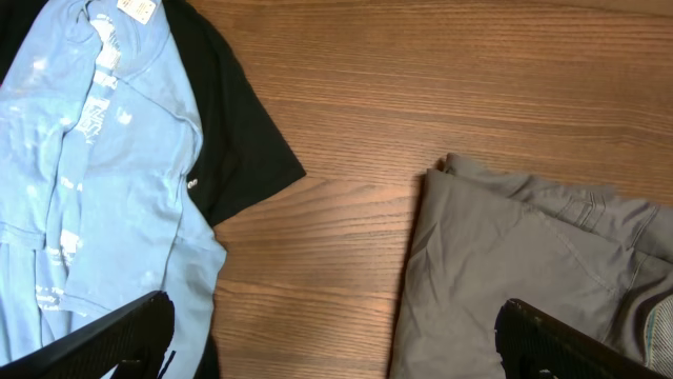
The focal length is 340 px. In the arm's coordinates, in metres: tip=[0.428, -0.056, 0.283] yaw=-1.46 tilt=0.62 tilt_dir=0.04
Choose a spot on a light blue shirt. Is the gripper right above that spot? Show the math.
Light blue shirt: at (95, 190)
Where the gripper would land: (324, 261)
Gap right in the image ≈ -0.236 m
Gap up in the image ≈ 0.071 m
Image right, in the arm's axes = (cos(yaw), sin(yaw)) = (cos(-1.46), sin(-1.46)) = (0.111, -0.994)
Image up, in the arm's axes = (-sin(yaw), cos(yaw)) = (0.994, 0.111)
Move = gap right × image right + gap up × image up = -0.236 × (0.111, -0.994) + 0.071 × (0.994, 0.111) = (0.044, 0.242) m
Goal = tip + move = (0.428, -0.056) + (0.044, 0.242) = (0.472, 0.186) m
Length of the move = √(0.044² + 0.242²) = 0.246 m
Lined up (within 0.02 m)? 0.246 ≥ 0.02, so no
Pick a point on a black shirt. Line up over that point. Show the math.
Black shirt: at (237, 137)
Where the gripper would land: (324, 261)
Gap right in the image ≈ -0.101 m
Gap up in the image ≈ 0.138 m
Image right, in the arm's axes = (cos(yaw), sin(yaw)) = (cos(-1.46), sin(-1.46)) = (0.111, -0.994)
Image up, in the arm's axes = (-sin(yaw), cos(yaw)) = (0.994, 0.111)
Move = gap right × image right + gap up × image up = -0.101 × (0.111, -0.994) + 0.138 × (0.994, 0.111) = (0.126, 0.116) m
Goal = tip + move = (0.428, -0.056) + (0.126, 0.116) = (0.554, 0.060) m
Length of the move = √(0.126² + 0.116²) = 0.171 m
Lined up already (within 0.02 m)? 0.171 ≥ 0.02, so no
